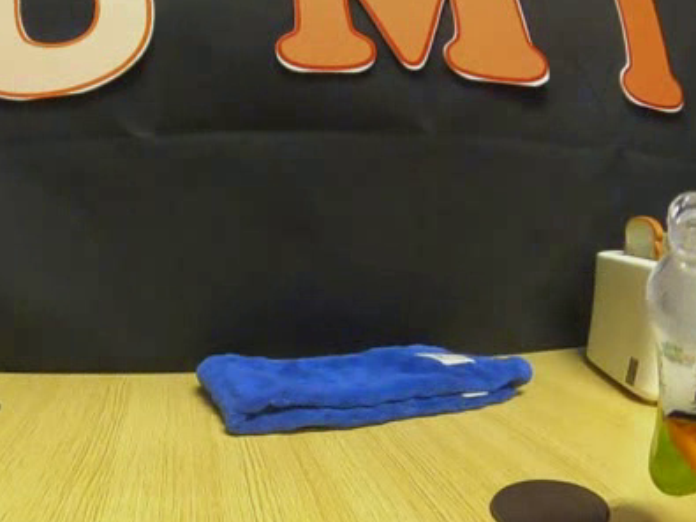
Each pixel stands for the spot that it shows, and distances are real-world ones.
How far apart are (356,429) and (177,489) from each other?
19.8cm

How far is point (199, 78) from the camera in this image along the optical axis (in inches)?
22.88

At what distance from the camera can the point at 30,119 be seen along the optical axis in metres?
0.539

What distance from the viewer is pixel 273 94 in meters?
0.601

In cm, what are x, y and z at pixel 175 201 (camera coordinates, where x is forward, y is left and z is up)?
(59.0, 18.5, 7.3)

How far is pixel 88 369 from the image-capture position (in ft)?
1.959

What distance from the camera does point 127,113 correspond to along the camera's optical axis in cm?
56.5

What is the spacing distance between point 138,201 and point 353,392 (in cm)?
32.1

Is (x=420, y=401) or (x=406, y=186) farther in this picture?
(x=406, y=186)

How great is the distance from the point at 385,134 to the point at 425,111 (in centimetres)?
6.4

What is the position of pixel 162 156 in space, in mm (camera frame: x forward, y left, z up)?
(581, 194, 131)

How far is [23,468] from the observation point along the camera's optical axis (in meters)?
0.358

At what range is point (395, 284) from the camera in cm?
67.3

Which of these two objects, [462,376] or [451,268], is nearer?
[462,376]

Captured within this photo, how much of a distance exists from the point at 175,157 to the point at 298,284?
209 millimetres

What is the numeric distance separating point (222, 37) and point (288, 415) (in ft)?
1.480

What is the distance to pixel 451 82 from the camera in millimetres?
653

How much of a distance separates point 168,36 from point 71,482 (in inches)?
20.68

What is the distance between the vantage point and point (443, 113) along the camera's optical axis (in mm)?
653

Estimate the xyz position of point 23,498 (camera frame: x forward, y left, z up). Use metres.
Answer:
(0.316, 0.211, -0.195)

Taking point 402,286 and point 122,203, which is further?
point 402,286
